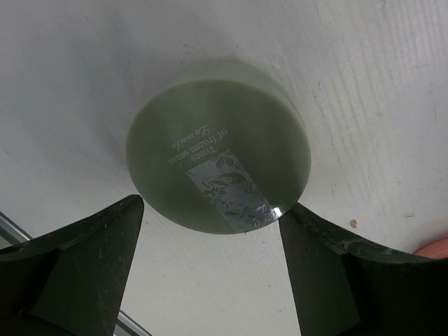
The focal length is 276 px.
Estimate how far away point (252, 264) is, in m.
0.19
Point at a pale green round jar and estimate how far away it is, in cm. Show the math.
Location: (217, 143)
Edges: (166, 89), (277, 219)
Apparent size = √((277 − 166)² + (219 − 89)²) = 171 px
Real size ≈ 6.9 cm
Depth = focal length × real size ÷ apparent size = 276 × 6.9 ÷ 171 = 11.1 cm
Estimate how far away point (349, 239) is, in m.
0.08
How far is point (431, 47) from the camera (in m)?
0.10
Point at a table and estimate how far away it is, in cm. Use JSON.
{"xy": [371, 78], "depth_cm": 11.3}
